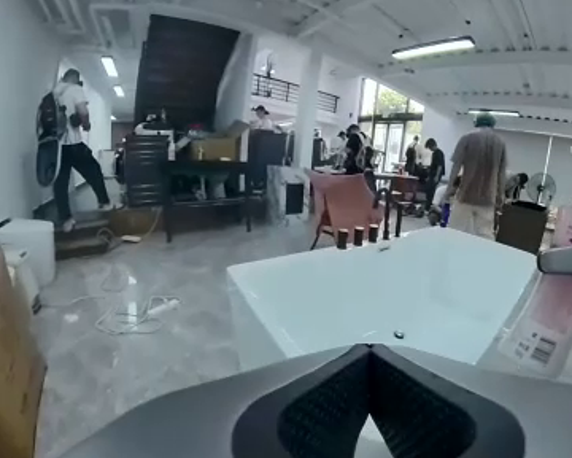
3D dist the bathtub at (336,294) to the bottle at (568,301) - 1.0 m
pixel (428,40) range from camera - 2.5 m
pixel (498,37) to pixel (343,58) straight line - 2.5 m
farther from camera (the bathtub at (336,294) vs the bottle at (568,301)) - the bathtub
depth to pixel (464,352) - 0.9 m
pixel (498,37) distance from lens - 1.7 m
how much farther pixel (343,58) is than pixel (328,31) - 0.5 m
